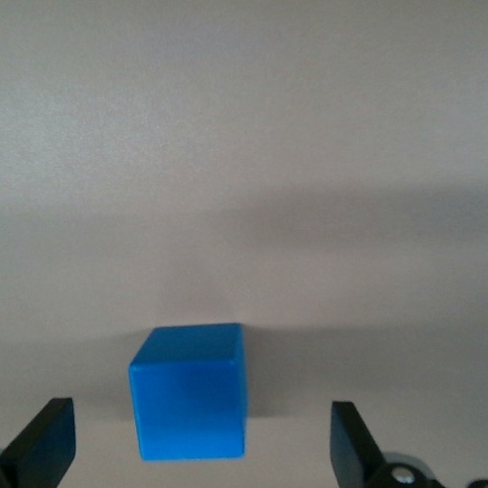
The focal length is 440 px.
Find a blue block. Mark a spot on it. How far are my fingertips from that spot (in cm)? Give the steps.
Where the fingertips would meet: pixel (207, 411), depth ≈ 16.4 cm
Blue block: pixel (191, 393), depth ≈ 20.0 cm
Forward = object depth − fingertip depth = 20.0 − 16.4 = 3.6 cm
Right of the fingertips ≈ -1.0 cm
Down from the fingertips ≈ 0.5 cm
Distance = √(forward² + right² + down²) = √(3.6² + (-1.0)² + 0.5²) = 3.8 cm
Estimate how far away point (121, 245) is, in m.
0.238
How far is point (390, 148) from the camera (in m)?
0.222
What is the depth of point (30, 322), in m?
0.250
